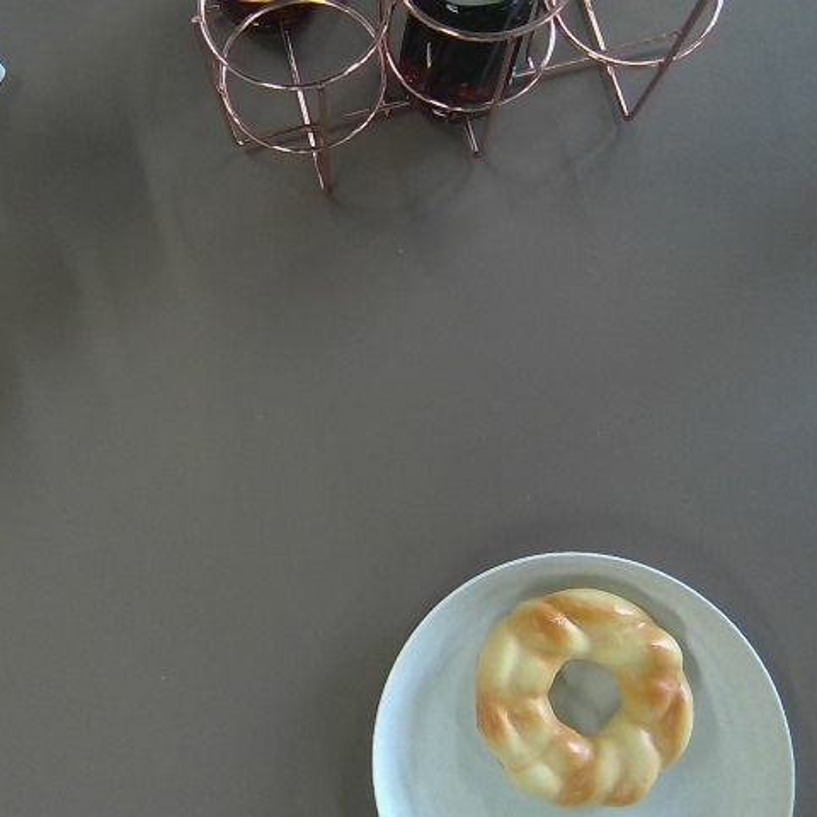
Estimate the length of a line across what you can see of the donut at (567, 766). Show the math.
Actual size ≈ 10.5 cm
Opposite edges: (477, 697), (691, 697)
Size in pixels = 691 - 477 = 214 px
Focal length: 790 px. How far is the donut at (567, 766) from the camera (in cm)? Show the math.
Distance = focal length · actual size / size in pixels = 790 · 10.5 / 214 = 38.8 cm
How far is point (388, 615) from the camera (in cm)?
41.9
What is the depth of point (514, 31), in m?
0.350
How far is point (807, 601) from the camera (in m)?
0.409
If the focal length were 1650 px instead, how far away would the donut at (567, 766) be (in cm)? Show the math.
Distance = focal length · actual size / size in pixels = 1650 · 10.5 / 214 = 81.0 cm
